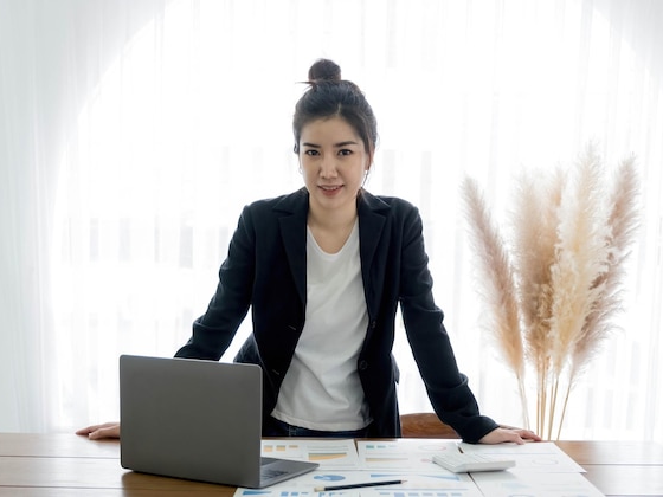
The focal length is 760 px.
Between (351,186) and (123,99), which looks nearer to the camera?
(351,186)

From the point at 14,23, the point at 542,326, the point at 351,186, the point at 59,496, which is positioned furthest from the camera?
the point at 14,23

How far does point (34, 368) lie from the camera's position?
3340mm

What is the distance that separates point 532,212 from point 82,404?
2100 millimetres

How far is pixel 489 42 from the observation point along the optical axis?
3248mm

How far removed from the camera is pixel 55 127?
326 cm

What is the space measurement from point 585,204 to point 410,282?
2.81 feet

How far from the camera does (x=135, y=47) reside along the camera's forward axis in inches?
128

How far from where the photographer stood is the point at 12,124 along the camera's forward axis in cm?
325

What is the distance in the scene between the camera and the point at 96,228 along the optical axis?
3.31 metres

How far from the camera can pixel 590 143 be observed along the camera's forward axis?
256cm

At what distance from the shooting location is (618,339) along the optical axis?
11.1 feet

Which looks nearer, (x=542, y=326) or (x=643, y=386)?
(x=542, y=326)

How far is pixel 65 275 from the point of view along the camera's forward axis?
131 inches

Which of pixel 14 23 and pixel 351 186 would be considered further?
pixel 14 23

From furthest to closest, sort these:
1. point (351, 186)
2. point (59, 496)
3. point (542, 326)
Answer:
point (542, 326) → point (351, 186) → point (59, 496)

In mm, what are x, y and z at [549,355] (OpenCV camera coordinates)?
(750, 368, 2615)

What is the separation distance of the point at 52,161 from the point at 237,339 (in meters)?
1.10

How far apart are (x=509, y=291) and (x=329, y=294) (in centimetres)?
90

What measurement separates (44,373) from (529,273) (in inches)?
83.7

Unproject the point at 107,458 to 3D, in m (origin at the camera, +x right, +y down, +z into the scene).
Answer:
(-0.48, 0.45, 1.64)

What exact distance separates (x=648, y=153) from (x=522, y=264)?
1.11m

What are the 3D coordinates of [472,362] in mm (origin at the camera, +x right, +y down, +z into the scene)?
(628, 507, 3381)
